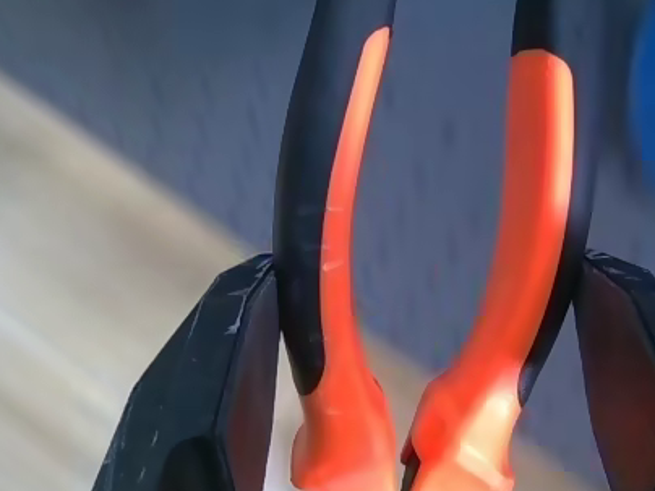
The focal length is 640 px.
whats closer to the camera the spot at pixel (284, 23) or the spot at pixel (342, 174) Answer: Looking at the spot at pixel (284, 23) and the spot at pixel (342, 174), what sits nearer the lens is the spot at pixel (342, 174).
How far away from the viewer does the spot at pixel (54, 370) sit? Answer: The estimated depth of the spot at pixel (54, 370) from the camera is 27.6 centimetres.
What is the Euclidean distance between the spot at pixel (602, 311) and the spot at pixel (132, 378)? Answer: The segment joining the spot at pixel (602, 311) and the spot at pixel (132, 378) has a length of 22.3 centimetres.
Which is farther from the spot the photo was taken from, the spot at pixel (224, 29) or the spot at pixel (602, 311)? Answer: Checking the spot at pixel (224, 29) against the spot at pixel (602, 311), the farther from the camera turns out to be the spot at pixel (224, 29).
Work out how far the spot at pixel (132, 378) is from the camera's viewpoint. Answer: From where the picture was taken, the spot at pixel (132, 378) is about 28.1 centimetres away.
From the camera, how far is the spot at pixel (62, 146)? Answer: The spot at pixel (62, 146) sits 34.3 centimetres from the camera.
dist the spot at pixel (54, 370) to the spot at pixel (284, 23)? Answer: Taking depth into account, the spot at pixel (54, 370) and the spot at pixel (284, 23) are 17.0 centimetres apart.
